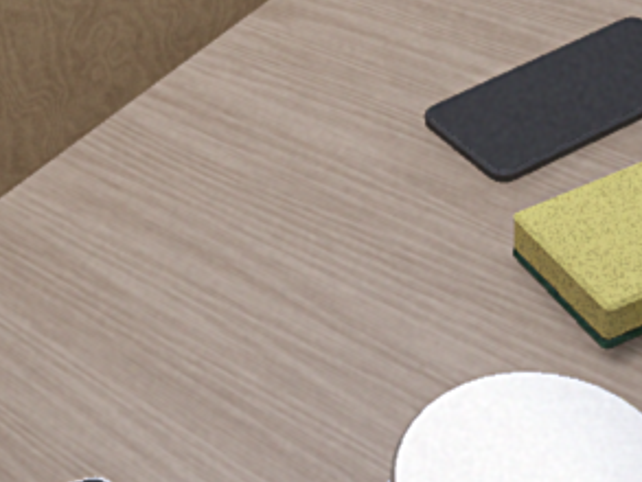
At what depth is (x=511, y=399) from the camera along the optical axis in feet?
1.275

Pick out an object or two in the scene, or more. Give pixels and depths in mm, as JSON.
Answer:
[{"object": "phone", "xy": [570, 97], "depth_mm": 724}]

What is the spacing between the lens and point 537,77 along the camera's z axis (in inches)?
29.11

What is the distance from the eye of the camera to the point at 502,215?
671 millimetres

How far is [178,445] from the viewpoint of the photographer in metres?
0.576
